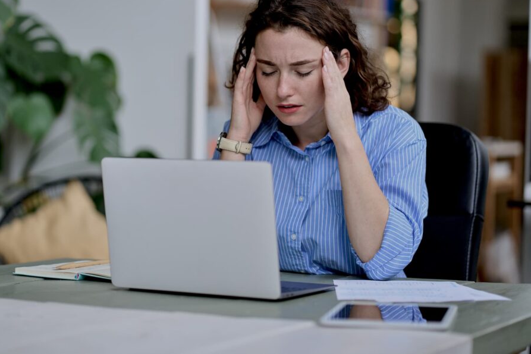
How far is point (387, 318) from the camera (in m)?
2.469
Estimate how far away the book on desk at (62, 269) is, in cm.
291.8
